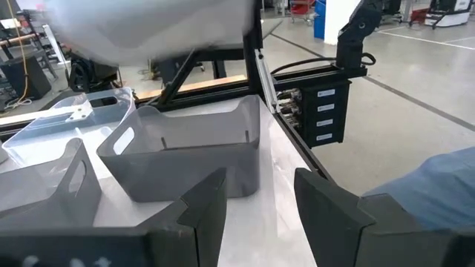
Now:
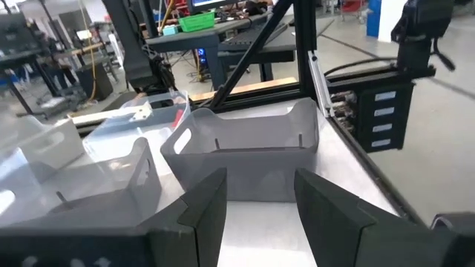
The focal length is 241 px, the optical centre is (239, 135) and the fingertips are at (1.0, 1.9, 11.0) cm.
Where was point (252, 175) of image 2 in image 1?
[197, 173]
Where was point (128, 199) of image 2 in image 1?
[57, 208]
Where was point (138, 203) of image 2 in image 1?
[71, 211]
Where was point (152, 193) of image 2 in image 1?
[90, 199]
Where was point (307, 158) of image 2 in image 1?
[250, 153]
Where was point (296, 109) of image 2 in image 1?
[242, 106]
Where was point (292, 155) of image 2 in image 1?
[236, 151]
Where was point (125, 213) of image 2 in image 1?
[58, 223]
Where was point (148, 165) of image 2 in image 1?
[84, 168]
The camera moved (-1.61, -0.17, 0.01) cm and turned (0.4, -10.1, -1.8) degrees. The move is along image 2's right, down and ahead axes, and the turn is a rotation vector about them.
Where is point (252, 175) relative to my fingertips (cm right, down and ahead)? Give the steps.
Match in image 1: (197, 173)
Lens distortion: small
With the camera's turn undone = (197, 173) rotated by (-0.4, 10.1, 1.8) degrees = (239, 173)
Shift in x = 239 - 252 = -13 px
Pixels from centre = 239 - 239 = 0 px
Depth = (focal length × move right - pixels from centre × move ahead) / shift = (241 × (-1.61) - 0 × 0.01) / (-13) = (-388.01 - 0) / (-13) = -388.01 / (-13) = 29.8 cm
Right of the camera = (x - centre x) × depth / focal length = (252 - 239) × 29.8 / 241 = 1.6 cm
Down from the camera = (y - centre y) × depth / focal length = (175 - 135) × 29.8 / 241 = 4.9 cm
From the fingertips = (right, down, depth) - fingertips = (1.6, 4.9, 29.8) - (1.0, 1.9, 11.0) = (0.6, 3.0, 18.8) cm
Between the fingers? no
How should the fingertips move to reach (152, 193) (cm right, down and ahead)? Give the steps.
Match in image 1: (90, 199)
Lens distortion: small, but there's too little parallax to triangulate reliably
Estimated depth ≈ 32.8 cm
Right of the camera = (x - centre x) × depth / focal length = (152 - 239) × 32.8 / 241 = -11.8 cm
Down from the camera = (y - centre y) × depth / focal length = (193 - 135) × 32.8 / 241 = 7.9 cm
From the fingertips = (right, down, depth) - fingertips = (-11.8, 7.9, 32.8) - (1.0, 1.9, 11.0) = (-12.8, 6.0, 21.8) cm
Between the fingers? no
